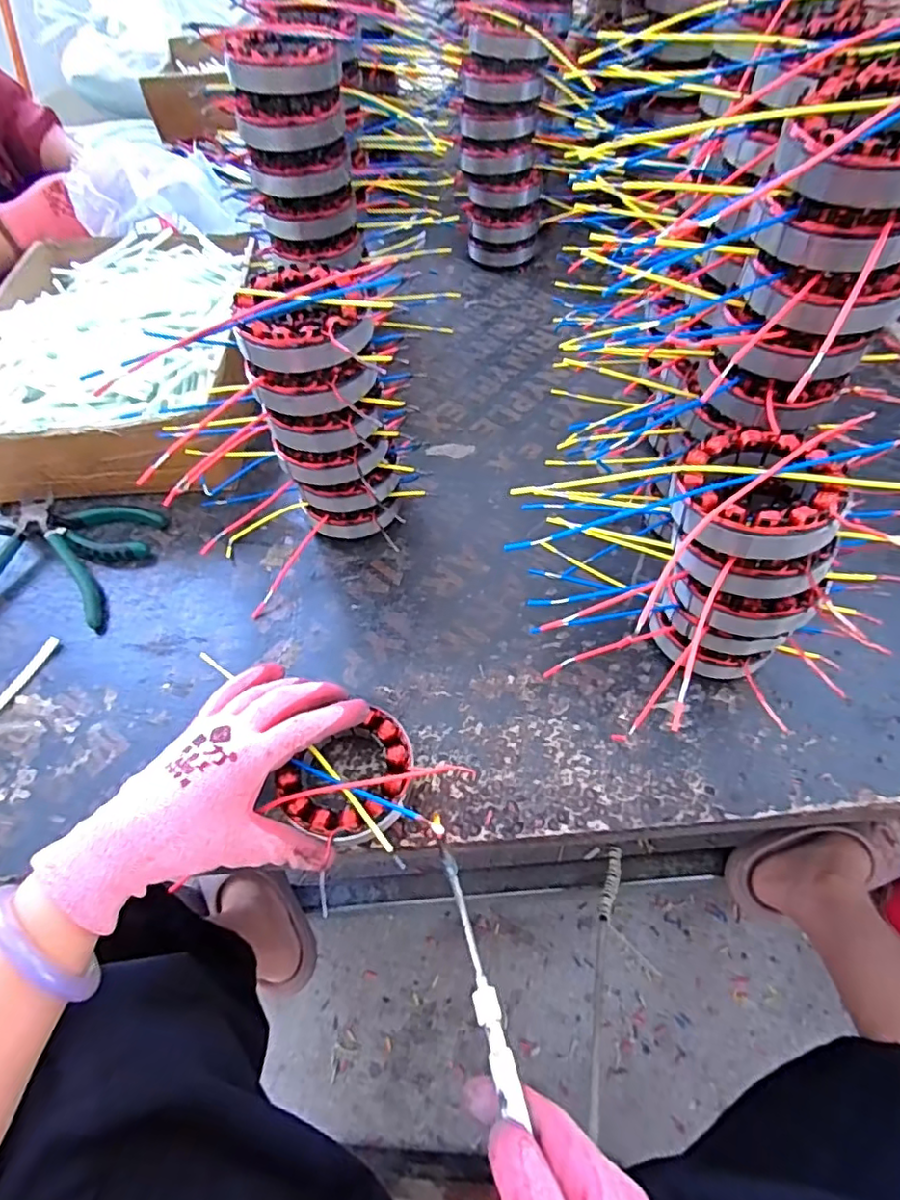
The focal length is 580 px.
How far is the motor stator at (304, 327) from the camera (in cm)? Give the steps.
Opposite edges: (233, 317), (373, 318)
Real size ≈ 9.0 cm
Apparent size = √((373 - 233)² + (318 - 317)²) = 140 px
Distance from the camera = focal length × real size / apparent size = 580 × 9.0 / 140 = 37.3 cm
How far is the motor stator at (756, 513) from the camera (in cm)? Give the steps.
Opposite edges: (673, 495), (848, 495)
Real size ≈ 9.5 cm
Apparent size = 848 - 673 = 175 px
Distance from the camera = focal length × real size / apparent size = 580 × 9.5 / 175 = 31.5 cm
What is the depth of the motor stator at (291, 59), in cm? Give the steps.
Opposite edges: (225, 61), (341, 61)
Real size ≈ 9.2 cm
Apparent size = 341 - 225 = 116 px
Distance from the camera = focal length × real size / apparent size = 580 × 9.2 / 116 = 46.0 cm
